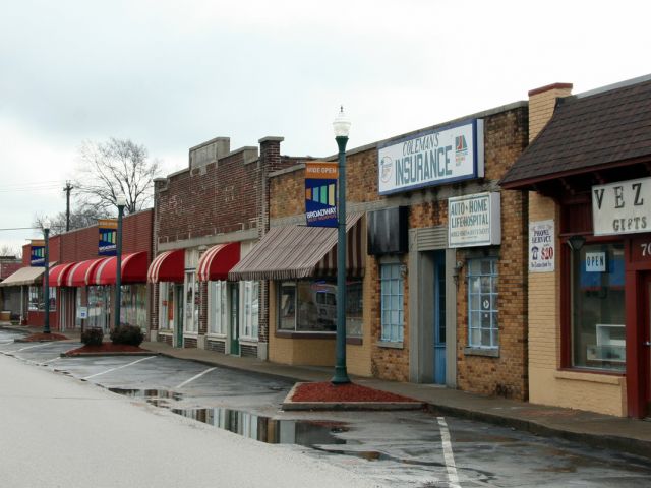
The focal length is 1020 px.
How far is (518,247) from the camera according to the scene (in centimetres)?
1736

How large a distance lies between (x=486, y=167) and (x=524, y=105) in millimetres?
1457

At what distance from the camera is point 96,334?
3128 cm

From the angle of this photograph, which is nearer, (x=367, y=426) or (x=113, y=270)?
(x=367, y=426)

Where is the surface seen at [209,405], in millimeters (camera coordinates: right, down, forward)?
(-2010, 2782, 17547)

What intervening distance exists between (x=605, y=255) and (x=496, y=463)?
205 inches

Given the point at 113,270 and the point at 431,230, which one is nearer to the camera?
the point at 431,230

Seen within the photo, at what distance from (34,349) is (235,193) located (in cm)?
987

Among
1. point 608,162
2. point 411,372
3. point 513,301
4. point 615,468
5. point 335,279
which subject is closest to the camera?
point 615,468

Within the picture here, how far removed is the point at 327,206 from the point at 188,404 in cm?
460

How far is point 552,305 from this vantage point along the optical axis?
644 inches

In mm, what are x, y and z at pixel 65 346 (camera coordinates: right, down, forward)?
(-9384, 3691, 36719)

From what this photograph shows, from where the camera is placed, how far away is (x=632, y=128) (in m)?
14.2

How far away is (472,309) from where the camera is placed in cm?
1892

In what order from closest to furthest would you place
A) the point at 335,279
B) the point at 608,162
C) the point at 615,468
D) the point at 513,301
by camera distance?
1. the point at 615,468
2. the point at 608,162
3. the point at 513,301
4. the point at 335,279

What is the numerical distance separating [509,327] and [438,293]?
10.2 feet

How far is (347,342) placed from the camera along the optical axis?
926 inches

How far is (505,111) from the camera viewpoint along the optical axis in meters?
17.8

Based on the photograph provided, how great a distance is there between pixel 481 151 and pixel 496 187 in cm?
78

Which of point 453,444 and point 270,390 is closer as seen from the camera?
point 453,444

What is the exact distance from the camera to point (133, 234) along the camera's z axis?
42.4 meters

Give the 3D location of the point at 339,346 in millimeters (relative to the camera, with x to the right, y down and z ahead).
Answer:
(250, 1863, 18531)

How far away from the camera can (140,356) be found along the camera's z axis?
31.2m
